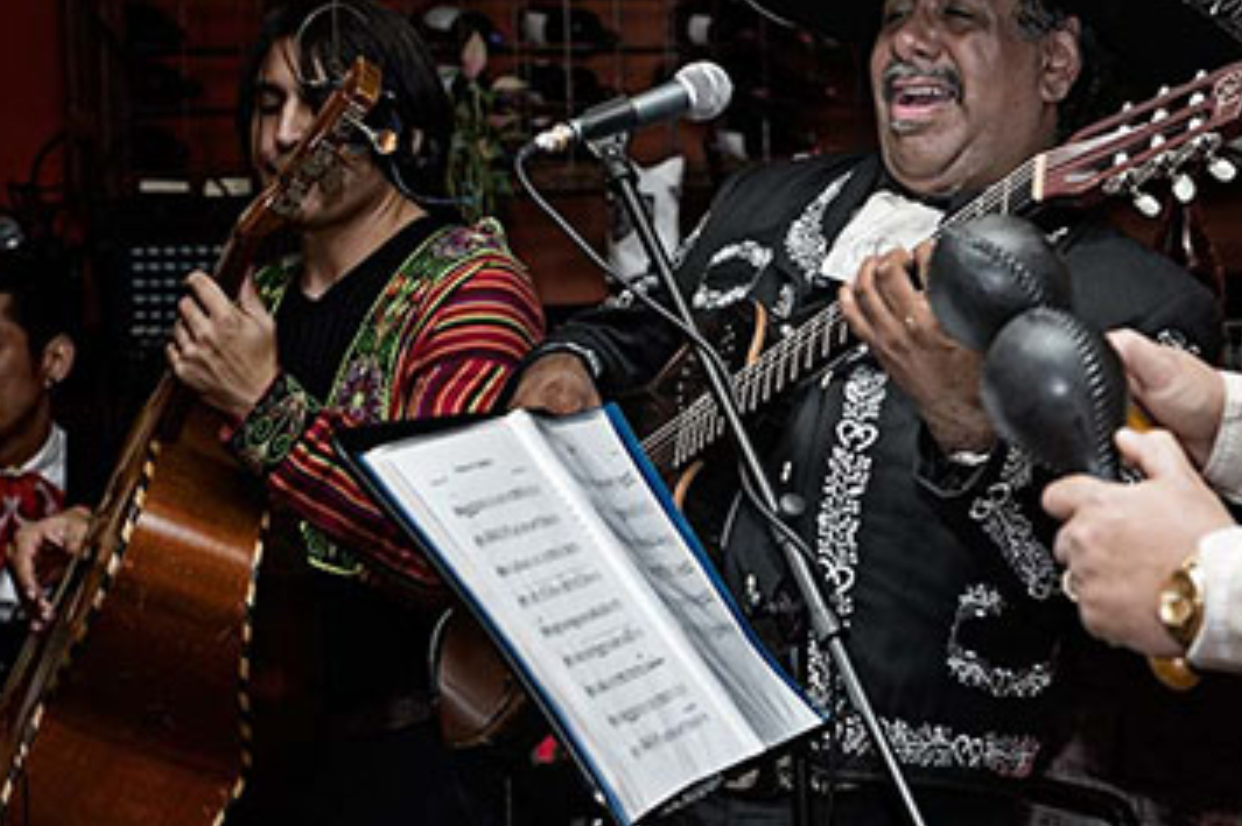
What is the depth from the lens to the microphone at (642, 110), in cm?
210.0
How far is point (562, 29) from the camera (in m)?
5.93
